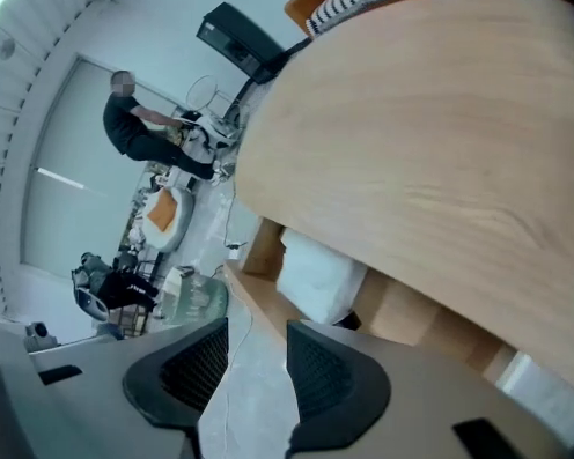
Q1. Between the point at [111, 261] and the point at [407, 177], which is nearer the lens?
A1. The point at [407, 177]

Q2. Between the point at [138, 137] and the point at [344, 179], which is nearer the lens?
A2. The point at [344, 179]

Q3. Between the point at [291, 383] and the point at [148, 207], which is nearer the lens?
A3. The point at [291, 383]

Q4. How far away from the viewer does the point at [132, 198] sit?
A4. 194 centimeters

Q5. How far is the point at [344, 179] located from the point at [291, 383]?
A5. 72 centimeters

